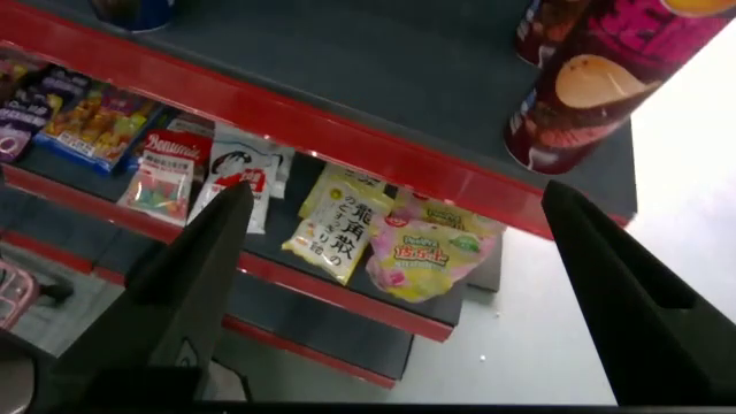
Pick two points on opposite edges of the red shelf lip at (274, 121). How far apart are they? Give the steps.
Actual size ≈ 3.6 cm
Opposite edges: (269, 136), (283, 97)
Size in the image = √((283 − 269)² + (136 − 97)²) = 41 px
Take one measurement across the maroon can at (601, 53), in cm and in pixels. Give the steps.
Actual size ≈ 6.0 cm
Opposite edges: (575, 26), (644, 99)
Size in the image = √((644 − 575)² + (99 − 26)²) = 100 px
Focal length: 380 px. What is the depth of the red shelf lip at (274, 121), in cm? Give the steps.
Depth = focal length × actual size / size in the image = 380 × 3.6 / 41 = 33.4 cm
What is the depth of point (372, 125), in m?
0.302
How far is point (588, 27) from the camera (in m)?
0.213
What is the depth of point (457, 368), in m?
1.121
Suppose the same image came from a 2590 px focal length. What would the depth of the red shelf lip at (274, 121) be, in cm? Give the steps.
Depth = focal length × actual size / size in the image = 2590 × 3.6 / 41 = 227.4 cm
